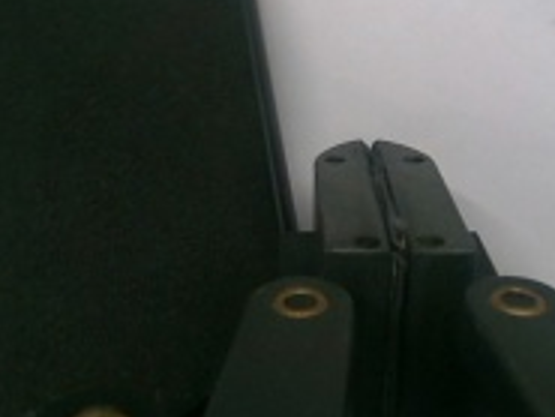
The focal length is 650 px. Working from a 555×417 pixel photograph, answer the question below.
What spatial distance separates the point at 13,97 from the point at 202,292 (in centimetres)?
4.5

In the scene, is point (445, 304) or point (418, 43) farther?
point (418, 43)

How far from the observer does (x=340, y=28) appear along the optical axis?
5.08 inches

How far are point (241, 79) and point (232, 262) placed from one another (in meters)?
0.031

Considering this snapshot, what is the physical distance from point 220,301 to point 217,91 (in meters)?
0.034

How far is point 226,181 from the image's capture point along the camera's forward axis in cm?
10.0

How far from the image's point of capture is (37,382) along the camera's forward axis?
0.297 ft

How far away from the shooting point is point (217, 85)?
0.349 feet

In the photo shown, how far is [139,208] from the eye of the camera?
9.9 cm

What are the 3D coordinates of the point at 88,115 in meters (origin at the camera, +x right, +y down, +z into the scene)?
(-0.030, -0.015, 0.104)

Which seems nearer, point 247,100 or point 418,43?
point 247,100

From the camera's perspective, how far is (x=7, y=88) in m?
0.106

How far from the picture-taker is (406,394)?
7.4cm

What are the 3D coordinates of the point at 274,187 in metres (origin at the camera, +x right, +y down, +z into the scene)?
(0.000, -0.003, 0.101)

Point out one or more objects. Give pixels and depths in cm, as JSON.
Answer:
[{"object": "case", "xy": [22, 169], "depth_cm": 10.1}]

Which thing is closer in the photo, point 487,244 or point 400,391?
point 400,391

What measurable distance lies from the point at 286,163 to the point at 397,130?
0.093 ft

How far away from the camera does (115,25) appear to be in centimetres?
11.3
